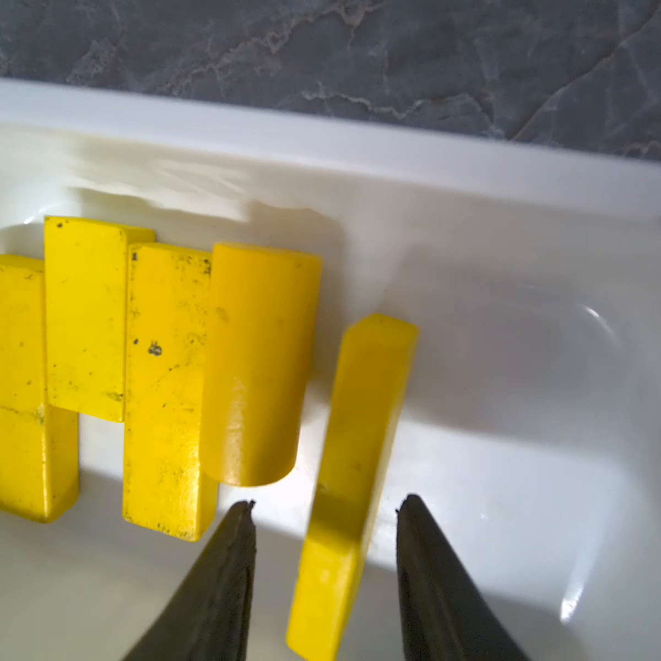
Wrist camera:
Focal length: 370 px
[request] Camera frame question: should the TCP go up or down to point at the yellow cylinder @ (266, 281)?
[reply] Up.
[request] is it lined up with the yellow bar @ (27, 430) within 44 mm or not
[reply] Nope.
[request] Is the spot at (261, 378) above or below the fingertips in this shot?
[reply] Above.
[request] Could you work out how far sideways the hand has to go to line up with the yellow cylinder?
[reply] Left 14 mm.
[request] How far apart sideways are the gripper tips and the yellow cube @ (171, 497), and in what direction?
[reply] Left 51 mm.
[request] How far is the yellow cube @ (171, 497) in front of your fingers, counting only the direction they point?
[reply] ~23 mm.
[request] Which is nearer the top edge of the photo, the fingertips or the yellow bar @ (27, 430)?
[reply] The yellow bar @ (27, 430).
